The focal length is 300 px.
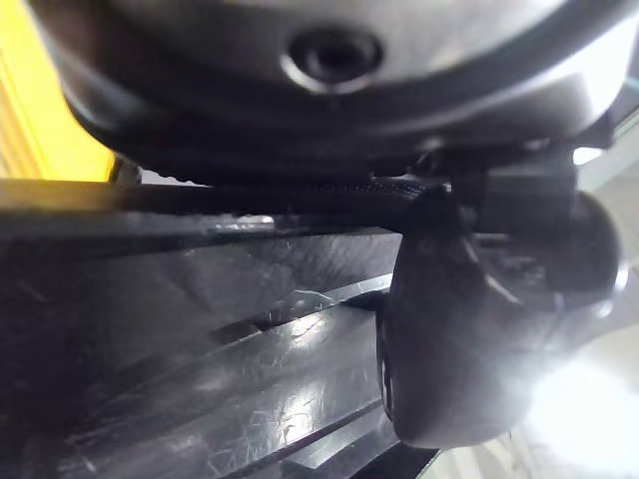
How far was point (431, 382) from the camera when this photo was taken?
2.77 inches

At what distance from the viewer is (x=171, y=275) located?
2.43 inches

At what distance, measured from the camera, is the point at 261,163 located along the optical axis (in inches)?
2.29

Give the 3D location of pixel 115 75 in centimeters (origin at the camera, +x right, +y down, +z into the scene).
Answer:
(-3.3, -2.7, 4.5)

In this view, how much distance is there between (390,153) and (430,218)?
0.057ft

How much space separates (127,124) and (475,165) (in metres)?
0.06

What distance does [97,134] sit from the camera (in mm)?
64

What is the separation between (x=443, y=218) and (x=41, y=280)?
0.07 metres

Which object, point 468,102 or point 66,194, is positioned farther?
point 66,194

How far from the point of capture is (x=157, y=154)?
0.06 m

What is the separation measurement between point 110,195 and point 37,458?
5.8 cm

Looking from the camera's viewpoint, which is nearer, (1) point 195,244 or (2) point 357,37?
(2) point 357,37

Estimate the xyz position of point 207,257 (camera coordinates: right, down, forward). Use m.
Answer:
(-0.028, 0.001, 0.068)

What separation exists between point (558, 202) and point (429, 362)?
4.3cm

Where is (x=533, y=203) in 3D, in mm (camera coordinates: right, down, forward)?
(32, -8, 48)

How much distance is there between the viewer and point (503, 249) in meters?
0.05

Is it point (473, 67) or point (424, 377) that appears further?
point (424, 377)

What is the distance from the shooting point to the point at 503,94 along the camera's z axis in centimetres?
3.6

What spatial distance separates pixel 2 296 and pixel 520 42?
0.265ft

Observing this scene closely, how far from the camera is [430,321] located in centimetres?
7.0

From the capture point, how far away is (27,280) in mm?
48
